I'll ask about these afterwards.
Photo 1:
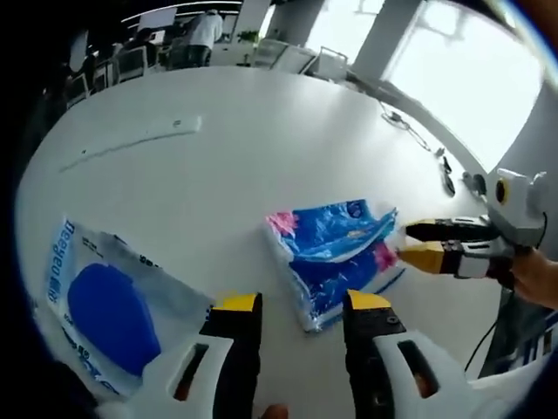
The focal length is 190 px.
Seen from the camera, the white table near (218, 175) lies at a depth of 19.2 cm.
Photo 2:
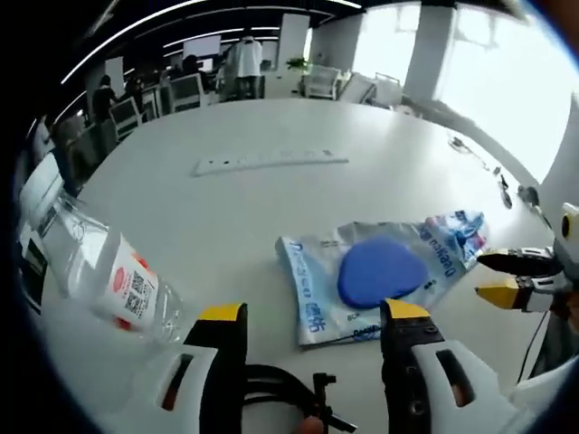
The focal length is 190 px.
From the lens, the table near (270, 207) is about 25.4 cm away.
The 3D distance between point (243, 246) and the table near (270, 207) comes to 7.0 cm.
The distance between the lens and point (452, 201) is 32.8 cm.
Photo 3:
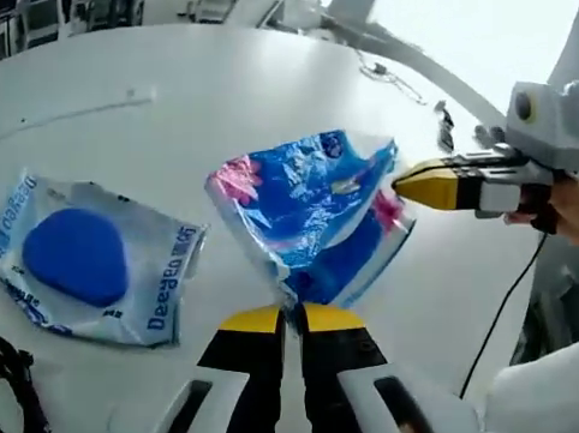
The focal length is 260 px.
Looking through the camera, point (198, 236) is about 19.6 cm away.
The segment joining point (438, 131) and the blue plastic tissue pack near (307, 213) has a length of 67.0 cm.
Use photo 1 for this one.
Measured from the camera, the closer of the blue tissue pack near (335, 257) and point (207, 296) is point (207, 296).
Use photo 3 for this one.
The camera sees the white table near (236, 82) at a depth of 41.2 cm.
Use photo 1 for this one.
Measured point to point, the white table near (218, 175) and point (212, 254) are 9.5 cm apart.
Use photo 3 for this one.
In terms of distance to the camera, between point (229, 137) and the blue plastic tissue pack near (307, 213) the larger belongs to point (229, 137).
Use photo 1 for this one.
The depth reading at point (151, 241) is 12.5 cm.
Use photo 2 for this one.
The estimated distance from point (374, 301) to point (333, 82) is 327.2 cm.
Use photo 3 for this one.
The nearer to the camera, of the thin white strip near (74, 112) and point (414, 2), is the thin white strip near (74, 112).
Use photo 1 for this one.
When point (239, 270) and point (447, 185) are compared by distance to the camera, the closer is point (239, 270).
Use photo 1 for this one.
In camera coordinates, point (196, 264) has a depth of 13.0 cm.
